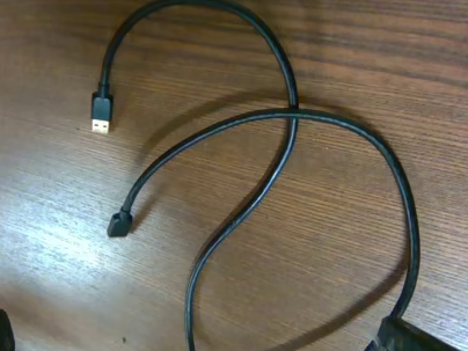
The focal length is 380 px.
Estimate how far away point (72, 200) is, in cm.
31.8
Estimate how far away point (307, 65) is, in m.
0.22
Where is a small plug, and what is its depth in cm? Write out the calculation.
Position in the image: (101, 101)
Edges: (101, 96), (101, 132)
Apparent size = 132 - 96 = 36 px
Real size: about 2.7 cm
Distance from the camera = focal length * real size / apparent size = 380 * 2.7 / 36 = 28.5 cm
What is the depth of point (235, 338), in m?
0.27
